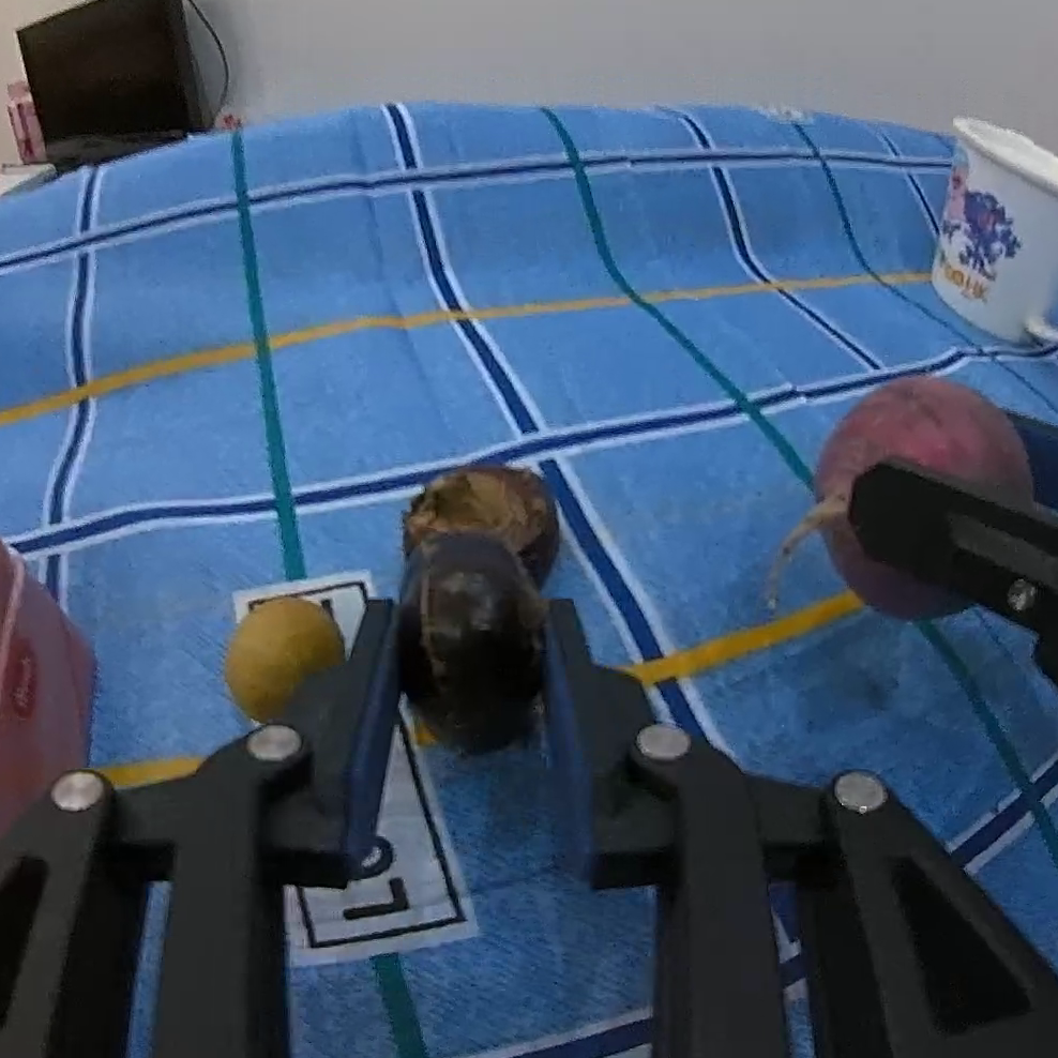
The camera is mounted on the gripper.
Prompt: If a gripper meant to grasp the leftmost of the small yellow fruit near (283, 638) or the dark wrinkled fruit near (473, 609) in the image slipped onto the other one, which did it end up grasping?
Response: The dark wrinkled fruit.

Prompt: Seen from the camera, does reaching the small yellow fruit near (283, 638) from its right put the hand between the dark wrinkled fruit near (473, 609) and the small yellow fruit near (283, 638)?
Response: Yes.

